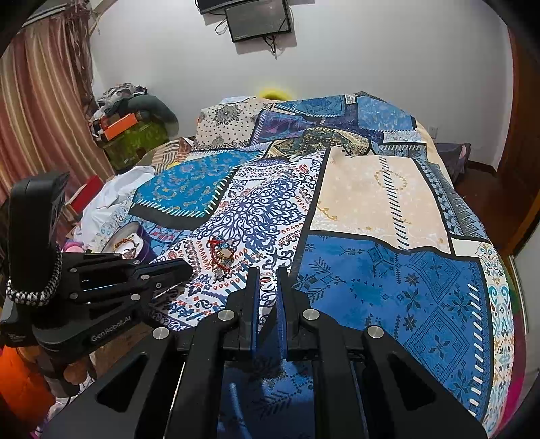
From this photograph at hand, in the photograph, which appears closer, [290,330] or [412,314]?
[290,330]

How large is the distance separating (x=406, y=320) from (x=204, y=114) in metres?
0.787

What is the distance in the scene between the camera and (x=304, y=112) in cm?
65.9

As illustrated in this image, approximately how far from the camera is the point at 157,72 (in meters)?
1.242

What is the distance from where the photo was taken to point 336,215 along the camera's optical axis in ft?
0.718

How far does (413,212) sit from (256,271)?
0.695 ft

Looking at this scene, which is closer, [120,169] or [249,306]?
[249,306]

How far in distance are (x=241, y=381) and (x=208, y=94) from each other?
1735mm

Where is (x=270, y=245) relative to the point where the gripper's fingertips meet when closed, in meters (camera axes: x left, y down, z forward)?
(-0.006, -0.016, 0.065)

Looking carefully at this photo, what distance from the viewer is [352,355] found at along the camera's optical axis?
60 mm

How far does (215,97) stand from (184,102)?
296 mm

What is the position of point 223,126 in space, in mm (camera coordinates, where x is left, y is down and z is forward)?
(127, -316, 621)

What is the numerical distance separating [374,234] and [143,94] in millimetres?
1844

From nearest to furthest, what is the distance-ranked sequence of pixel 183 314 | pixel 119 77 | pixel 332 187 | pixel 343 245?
1. pixel 183 314
2. pixel 343 245
3. pixel 332 187
4. pixel 119 77

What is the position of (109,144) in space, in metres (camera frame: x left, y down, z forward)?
(1.256, -0.649, 1.279)

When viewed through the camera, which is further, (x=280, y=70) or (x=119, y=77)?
(x=119, y=77)

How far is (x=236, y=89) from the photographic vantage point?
130.8cm

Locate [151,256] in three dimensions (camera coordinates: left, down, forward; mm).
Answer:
(148, 44, 246)

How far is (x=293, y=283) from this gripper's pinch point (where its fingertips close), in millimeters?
38

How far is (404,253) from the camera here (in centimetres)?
16.5

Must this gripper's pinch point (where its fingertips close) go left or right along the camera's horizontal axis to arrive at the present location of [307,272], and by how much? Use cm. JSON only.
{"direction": "right", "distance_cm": 3.5}

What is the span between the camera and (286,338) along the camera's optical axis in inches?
2.73

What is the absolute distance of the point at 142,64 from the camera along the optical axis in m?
1.186

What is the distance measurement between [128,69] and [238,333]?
7.323 feet

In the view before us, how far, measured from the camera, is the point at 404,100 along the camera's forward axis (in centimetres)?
102.3

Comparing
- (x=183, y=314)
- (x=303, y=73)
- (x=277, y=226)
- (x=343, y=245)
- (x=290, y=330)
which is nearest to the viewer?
(x=290, y=330)

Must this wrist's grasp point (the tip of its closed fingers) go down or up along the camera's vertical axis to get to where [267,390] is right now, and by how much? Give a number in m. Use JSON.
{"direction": "down", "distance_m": 0.051}
